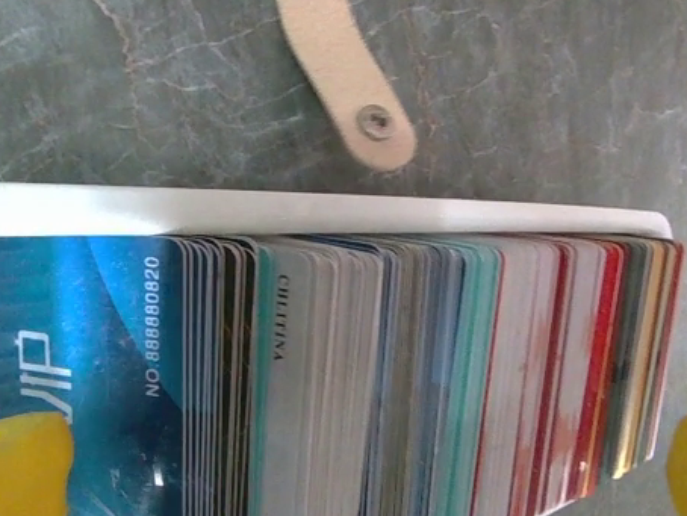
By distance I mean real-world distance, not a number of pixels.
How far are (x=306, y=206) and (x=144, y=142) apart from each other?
0.047m

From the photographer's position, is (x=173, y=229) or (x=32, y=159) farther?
(x=32, y=159)

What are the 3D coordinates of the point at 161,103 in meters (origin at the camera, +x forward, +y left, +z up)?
(0.141, 0.043, 0.037)

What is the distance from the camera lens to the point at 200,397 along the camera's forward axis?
0.113 meters

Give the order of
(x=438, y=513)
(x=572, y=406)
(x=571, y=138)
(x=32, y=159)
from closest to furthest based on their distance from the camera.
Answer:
(x=32, y=159) < (x=438, y=513) < (x=572, y=406) < (x=571, y=138)

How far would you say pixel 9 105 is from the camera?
0.406 ft

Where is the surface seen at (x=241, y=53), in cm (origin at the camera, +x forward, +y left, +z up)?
(14.9, 2.6, 5.2)

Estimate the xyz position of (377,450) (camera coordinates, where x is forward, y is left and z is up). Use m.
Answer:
(0.134, -0.008, -0.043)

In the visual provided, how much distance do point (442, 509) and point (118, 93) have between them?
5.03 inches

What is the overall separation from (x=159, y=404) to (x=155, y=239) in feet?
0.101

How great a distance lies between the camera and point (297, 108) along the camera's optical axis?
0.530 ft

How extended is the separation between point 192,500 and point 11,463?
0.042m

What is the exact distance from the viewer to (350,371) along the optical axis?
124 mm

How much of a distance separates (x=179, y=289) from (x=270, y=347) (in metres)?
0.021

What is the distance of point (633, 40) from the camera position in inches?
9.70

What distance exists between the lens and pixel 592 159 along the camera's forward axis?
24.7 centimetres

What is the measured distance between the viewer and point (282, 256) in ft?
0.370

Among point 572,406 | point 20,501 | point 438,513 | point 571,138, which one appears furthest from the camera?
point 571,138

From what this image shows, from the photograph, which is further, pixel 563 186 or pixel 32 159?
pixel 563 186

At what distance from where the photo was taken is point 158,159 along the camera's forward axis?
0.472ft

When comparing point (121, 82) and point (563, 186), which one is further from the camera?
point (563, 186)

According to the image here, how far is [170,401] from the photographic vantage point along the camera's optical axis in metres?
0.112

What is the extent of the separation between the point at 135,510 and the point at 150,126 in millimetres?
83
